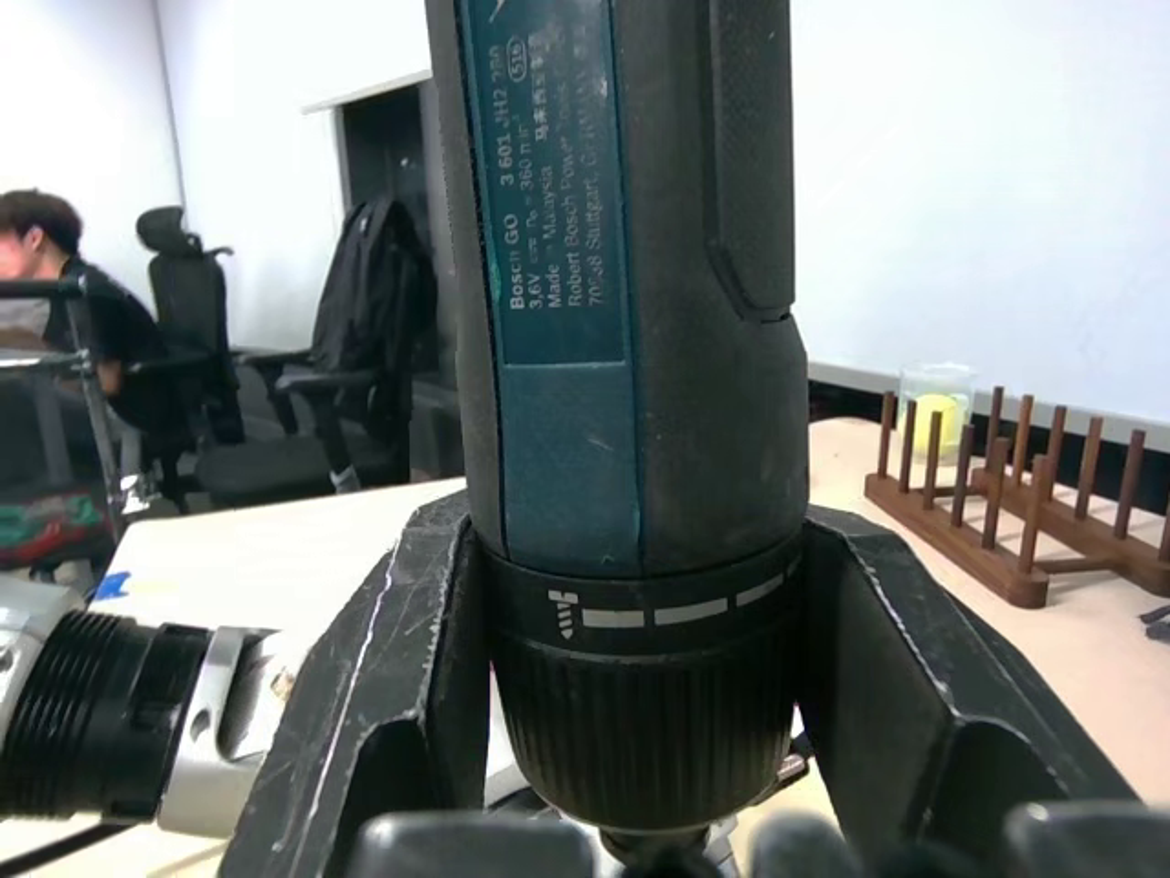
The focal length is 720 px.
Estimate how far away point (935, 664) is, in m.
0.060
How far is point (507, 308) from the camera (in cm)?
6.9
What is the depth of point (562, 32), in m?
0.062
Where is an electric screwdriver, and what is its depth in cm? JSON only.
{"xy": [618, 128], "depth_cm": 6.3}
